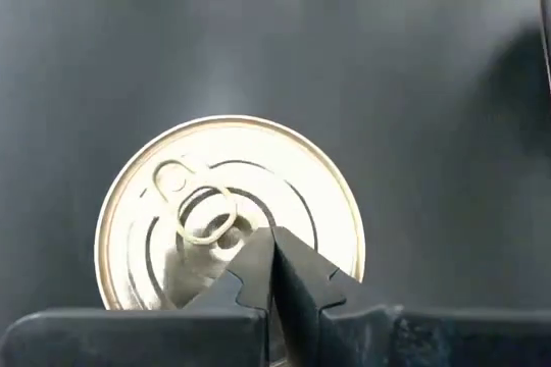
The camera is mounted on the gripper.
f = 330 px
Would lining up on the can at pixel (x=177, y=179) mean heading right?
no
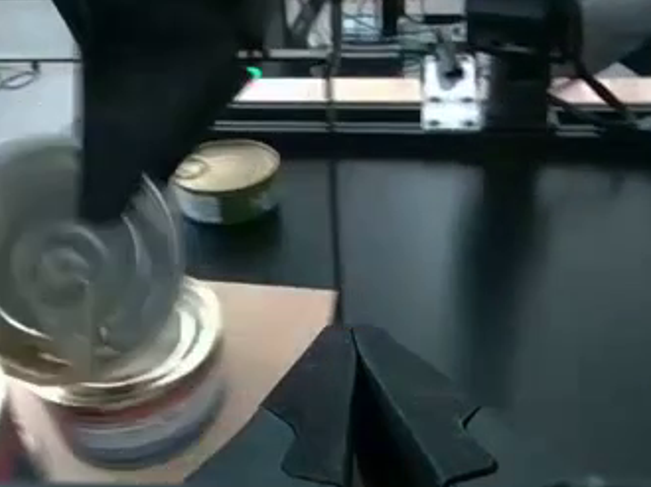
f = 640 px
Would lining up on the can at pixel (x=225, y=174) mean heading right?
no
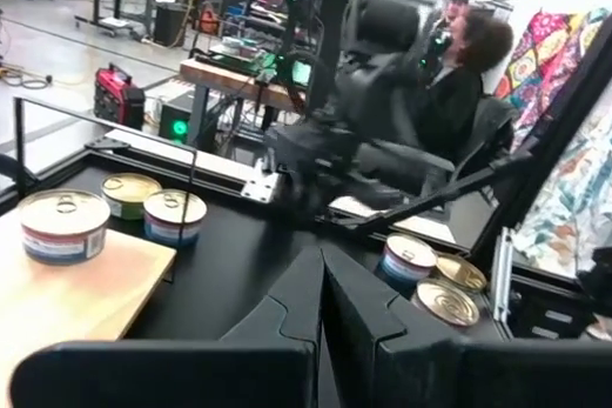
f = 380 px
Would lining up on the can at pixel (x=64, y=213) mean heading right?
no
